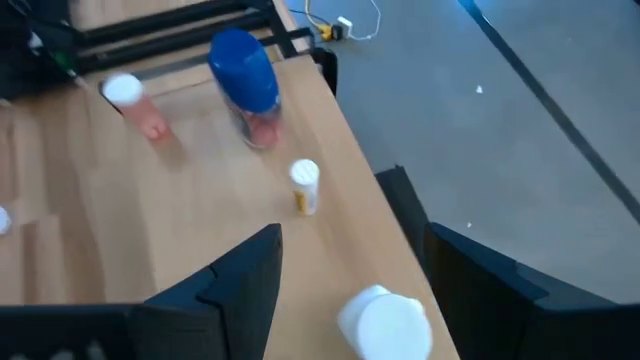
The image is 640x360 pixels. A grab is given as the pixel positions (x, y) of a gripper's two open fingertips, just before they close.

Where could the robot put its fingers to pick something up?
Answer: [[213, 107], [279, 66]]

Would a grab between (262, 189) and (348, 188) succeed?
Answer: Yes

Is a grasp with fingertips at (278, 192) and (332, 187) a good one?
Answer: Yes

